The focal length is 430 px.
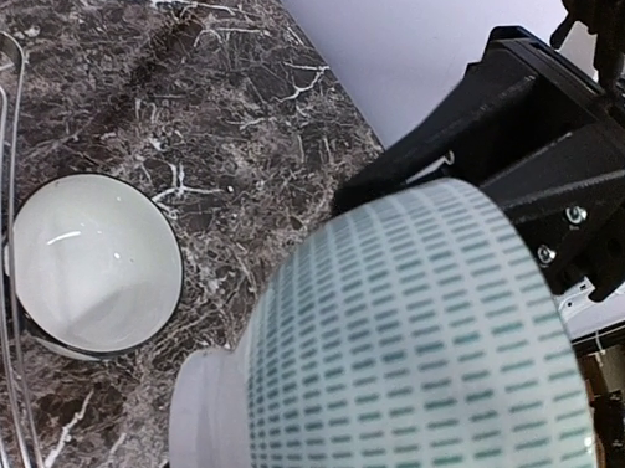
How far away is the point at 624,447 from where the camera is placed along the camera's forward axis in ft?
7.694

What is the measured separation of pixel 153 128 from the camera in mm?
367

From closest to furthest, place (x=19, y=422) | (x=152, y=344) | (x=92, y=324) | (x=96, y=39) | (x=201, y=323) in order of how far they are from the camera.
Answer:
(x=19, y=422)
(x=92, y=324)
(x=152, y=344)
(x=201, y=323)
(x=96, y=39)

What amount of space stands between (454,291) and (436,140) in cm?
7.0

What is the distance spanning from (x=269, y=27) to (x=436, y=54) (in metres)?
0.275

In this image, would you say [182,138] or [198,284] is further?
[182,138]

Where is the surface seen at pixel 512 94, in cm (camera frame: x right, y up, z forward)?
(6.2, 4.3, 11.7)

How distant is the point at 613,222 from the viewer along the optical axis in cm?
11.9

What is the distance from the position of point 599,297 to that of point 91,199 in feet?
0.896

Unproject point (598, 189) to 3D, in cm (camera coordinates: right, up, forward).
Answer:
(7.8, 1.2, 9.8)

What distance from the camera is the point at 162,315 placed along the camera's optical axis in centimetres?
23.8

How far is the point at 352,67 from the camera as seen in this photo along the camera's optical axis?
0.718 meters

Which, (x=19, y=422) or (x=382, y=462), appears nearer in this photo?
(x=382, y=462)

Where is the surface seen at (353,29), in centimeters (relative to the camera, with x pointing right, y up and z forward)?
(6.9, 35.9, 68.6)

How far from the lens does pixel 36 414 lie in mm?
212

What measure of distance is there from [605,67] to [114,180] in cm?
25.4

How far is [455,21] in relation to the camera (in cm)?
59.8

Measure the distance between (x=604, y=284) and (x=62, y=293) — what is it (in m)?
0.298

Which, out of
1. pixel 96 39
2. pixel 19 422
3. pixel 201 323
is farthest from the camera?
pixel 96 39

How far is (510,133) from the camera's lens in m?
0.130

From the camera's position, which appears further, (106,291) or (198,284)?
(198,284)

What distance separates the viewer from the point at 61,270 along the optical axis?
25.0 centimetres

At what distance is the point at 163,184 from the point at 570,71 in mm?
317
